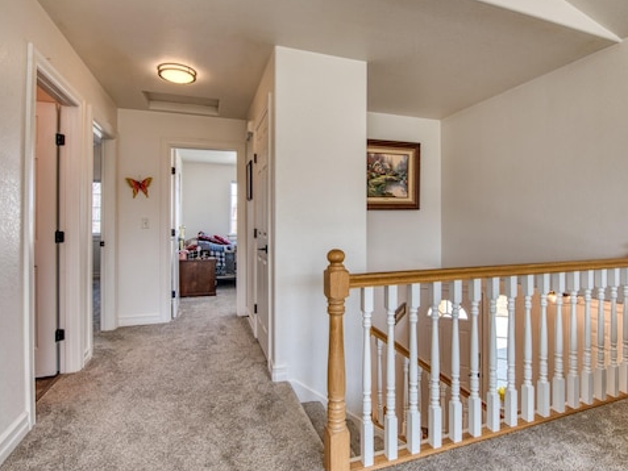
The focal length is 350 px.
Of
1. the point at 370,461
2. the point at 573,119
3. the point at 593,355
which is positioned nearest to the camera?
the point at 370,461

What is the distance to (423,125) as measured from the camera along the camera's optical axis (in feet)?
13.5

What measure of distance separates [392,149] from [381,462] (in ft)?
10.3

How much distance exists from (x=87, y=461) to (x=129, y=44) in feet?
8.14

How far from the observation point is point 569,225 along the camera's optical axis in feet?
8.79

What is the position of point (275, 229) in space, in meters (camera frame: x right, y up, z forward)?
(-0.26, 0.04, 2.47)

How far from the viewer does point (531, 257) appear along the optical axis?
9.90 feet

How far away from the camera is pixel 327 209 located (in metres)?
2.58

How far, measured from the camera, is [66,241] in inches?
102

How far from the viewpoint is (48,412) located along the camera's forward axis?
2.07 m

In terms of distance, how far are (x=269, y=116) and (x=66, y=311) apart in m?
2.05

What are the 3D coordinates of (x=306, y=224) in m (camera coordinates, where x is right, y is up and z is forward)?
(-0.05, 0.08, 2.52)

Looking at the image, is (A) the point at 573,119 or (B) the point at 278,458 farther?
(A) the point at 573,119

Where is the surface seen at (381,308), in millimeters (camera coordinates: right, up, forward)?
(733, -788, 3796)

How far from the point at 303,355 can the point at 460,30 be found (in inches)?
95.6

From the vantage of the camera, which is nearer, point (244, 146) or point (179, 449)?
point (179, 449)

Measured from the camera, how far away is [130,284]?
375 cm

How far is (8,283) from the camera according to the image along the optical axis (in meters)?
1.73

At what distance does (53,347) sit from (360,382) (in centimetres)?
226

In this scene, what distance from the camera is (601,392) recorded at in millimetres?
2127

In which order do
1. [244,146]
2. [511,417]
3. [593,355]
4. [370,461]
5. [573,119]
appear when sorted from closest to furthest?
[370,461] → [511,417] → [593,355] → [573,119] → [244,146]

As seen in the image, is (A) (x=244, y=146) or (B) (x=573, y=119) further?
(A) (x=244, y=146)

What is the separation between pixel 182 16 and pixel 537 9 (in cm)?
212
